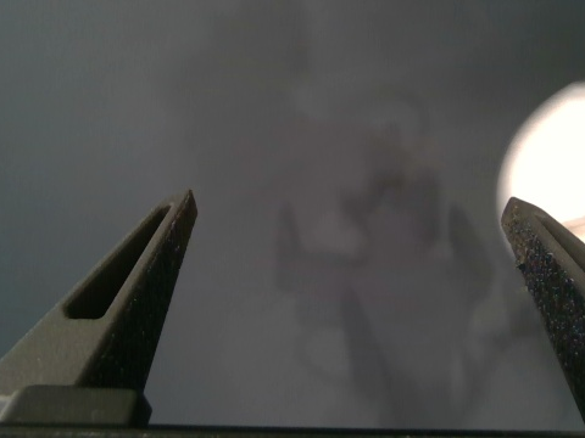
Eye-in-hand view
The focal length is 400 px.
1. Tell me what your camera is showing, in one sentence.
Two dark gripper fingers reach over a dark grey surface with blurry reflections in it, and a bright white rounded shape is partly visible at the right edge.
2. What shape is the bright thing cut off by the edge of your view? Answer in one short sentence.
The visible part is rounded.
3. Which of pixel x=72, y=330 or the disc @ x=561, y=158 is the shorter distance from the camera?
pixel x=72, y=330
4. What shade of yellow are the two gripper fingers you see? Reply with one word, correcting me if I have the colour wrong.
Black
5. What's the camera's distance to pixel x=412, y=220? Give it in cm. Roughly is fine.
24
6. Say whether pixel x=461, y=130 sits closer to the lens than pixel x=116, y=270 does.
no
